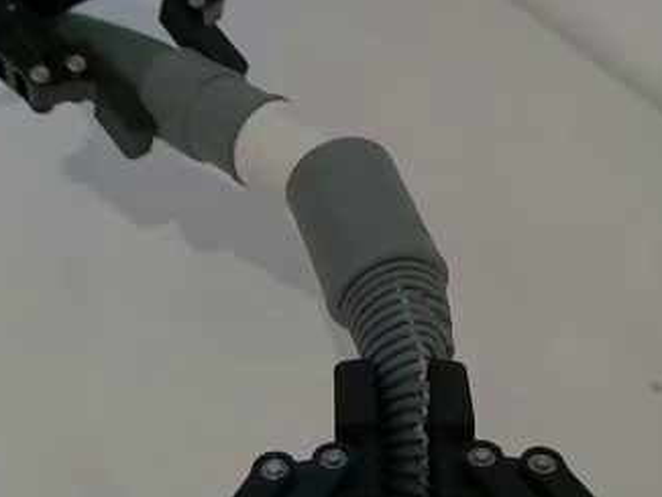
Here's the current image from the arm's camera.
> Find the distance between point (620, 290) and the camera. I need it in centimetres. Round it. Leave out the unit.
40
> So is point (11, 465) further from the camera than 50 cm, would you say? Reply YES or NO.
NO.
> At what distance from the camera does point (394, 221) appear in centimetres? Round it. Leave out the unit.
18
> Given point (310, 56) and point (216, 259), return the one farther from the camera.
point (310, 56)
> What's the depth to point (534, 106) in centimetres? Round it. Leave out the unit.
50
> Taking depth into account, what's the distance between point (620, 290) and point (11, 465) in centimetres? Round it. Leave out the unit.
29
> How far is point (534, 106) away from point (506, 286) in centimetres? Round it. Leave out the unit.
16
